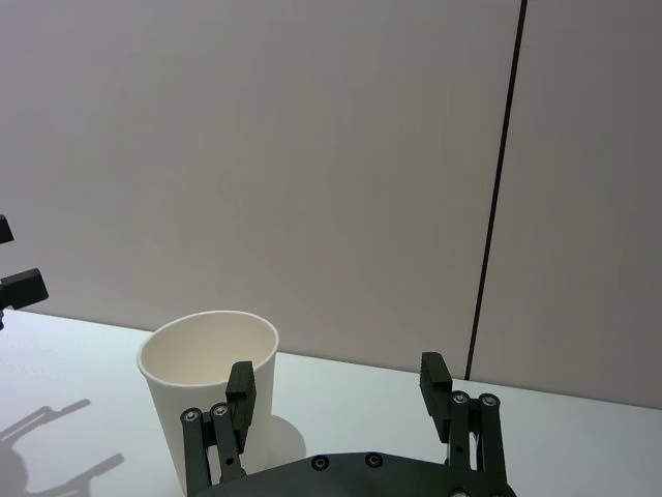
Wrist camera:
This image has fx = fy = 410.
the spot at pixel column 286, row 331 depth value ... 44.8 centimetres
sensor-to-spot at pixel column 151, row 480 distance ... 30.7 centimetres
the spot at pixel column 188, row 380 observed depth ... 29.9 centimetres
farther from viewpoint the spot at pixel column 253, row 325 vs the spot at pixel column 236, row 93 ... The spot at pixel column 236, row 93
closest between the spot at pixel column 578, row 107 and the spot at pixel column 309, row 318 ... The spot at pixel column 578, row 107
